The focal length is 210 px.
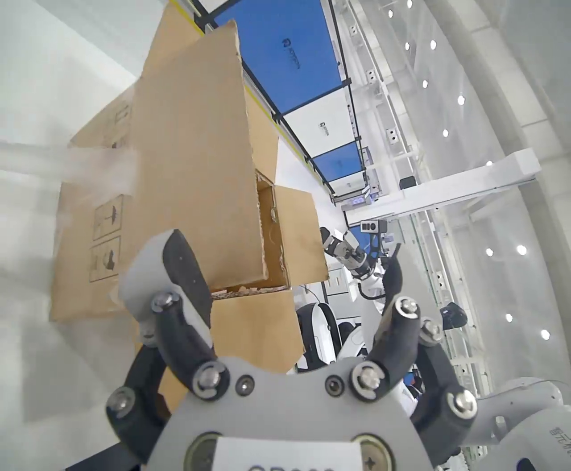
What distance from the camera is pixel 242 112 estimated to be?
0.159 m

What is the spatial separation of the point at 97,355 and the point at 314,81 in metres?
3.113

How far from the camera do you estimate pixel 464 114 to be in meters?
4.351

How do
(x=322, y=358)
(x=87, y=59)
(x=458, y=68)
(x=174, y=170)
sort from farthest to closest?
(x=458, y=68) → (x=322, y=358) → (x=87, y=59) → (x=174, y=170)

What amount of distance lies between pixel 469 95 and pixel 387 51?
2544mm

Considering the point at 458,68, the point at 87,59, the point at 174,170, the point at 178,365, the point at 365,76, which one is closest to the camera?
the point at 178,365

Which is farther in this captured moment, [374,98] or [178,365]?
[374,98]

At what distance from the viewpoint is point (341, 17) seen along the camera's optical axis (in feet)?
15.637

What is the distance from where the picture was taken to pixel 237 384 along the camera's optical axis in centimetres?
6.2

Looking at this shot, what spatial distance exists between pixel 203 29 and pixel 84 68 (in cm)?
226.0

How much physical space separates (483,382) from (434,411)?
7761 mm

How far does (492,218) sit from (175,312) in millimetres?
6596

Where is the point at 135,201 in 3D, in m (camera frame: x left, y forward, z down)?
(0.130, 0.175, -0.028)

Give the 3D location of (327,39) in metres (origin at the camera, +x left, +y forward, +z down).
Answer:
(-0.389, 2.102, -2.032)

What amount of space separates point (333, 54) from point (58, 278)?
2996 mm

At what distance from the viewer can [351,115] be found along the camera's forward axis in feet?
10.200

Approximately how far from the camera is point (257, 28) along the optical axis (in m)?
1.908

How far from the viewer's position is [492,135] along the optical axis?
382.3cm

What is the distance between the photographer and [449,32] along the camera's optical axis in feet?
12.850

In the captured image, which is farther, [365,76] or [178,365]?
[365,76]

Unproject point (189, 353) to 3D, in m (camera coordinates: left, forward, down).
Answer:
(0.033, 0.069, 0.039)

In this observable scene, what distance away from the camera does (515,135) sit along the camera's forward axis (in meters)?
3.418

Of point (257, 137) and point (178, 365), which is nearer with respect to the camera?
point (178, 365)
